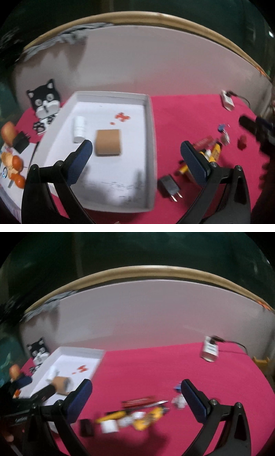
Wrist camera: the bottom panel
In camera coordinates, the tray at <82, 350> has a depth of 38 cm.
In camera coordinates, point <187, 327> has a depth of 37 cm.
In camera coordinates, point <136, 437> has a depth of 15 cm.
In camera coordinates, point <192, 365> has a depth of 30 cm.
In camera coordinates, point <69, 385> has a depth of 25 cm.
